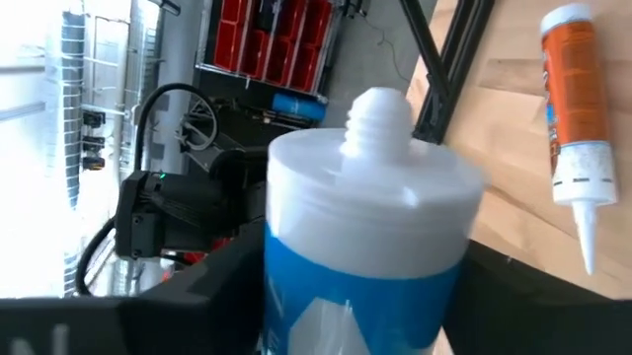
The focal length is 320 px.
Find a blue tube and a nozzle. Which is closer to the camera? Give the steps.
Blue tube: at (290, 105), depth ≈ 418.9 cm
Nozzle: at (585, 207), depth ≈ 31.0 cm
Depths: 31.0 < 418.9
Closer to the camera: nozzle
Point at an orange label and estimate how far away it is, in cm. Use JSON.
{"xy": [574, 82], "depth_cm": 32.6}
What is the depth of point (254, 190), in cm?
25.9
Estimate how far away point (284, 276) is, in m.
0.068
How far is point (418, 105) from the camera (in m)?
0.685
